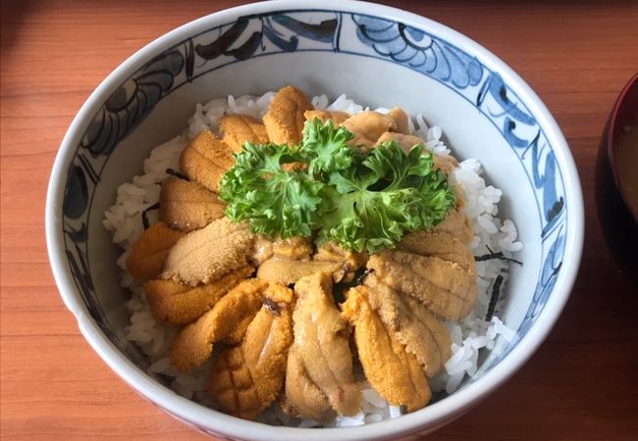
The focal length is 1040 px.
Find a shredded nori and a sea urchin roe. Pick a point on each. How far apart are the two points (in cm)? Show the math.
Shredded nori: at (496, 256), depth ≈ 30.5 cm
Sea urchin roe: at (319, 355), depth ≈ 26.9 cm
Offset across the image ≈ 5.7 cm
Depth offset = 30.5 − 26.9 = 3.6 cm
Distance = √(offset across the image² + depth offset²) = √(5.7² + 3.6²) = 6.7 cm
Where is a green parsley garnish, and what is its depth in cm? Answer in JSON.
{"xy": [336, 190], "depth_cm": 27.6}
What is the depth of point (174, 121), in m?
0.33
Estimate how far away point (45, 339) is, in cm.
31.0
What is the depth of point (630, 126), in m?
0.31
